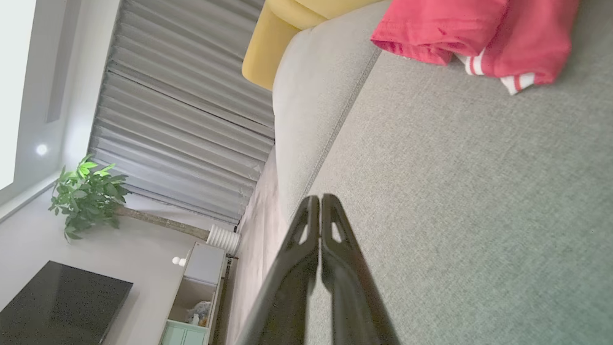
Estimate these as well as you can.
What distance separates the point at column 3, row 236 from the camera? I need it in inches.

105.7 in, roughly.

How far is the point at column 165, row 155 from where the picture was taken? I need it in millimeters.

It's 3878 mm away.

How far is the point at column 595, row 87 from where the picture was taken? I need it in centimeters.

Approximately 12.6 cm.

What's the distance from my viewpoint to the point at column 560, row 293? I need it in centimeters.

Approximately 11.4 cm.

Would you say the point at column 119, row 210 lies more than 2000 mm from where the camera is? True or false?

True

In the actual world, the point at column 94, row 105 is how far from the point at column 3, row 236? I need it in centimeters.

About 159.2 cm.

